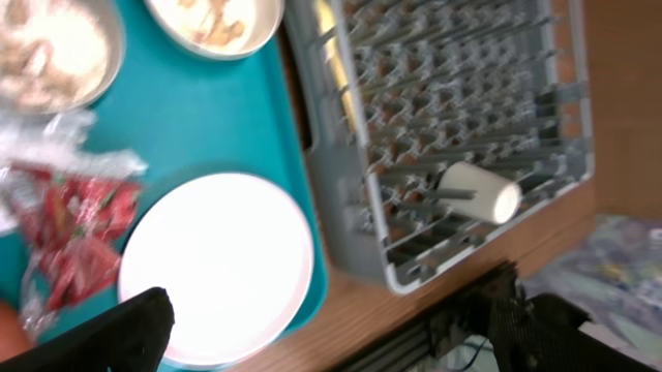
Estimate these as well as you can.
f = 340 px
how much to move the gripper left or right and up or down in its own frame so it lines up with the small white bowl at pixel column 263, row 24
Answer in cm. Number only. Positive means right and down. (-6.9, -7.2)
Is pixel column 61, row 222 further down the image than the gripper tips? no
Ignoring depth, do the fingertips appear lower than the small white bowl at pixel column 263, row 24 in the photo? yes
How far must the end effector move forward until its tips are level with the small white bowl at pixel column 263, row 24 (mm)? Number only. 302
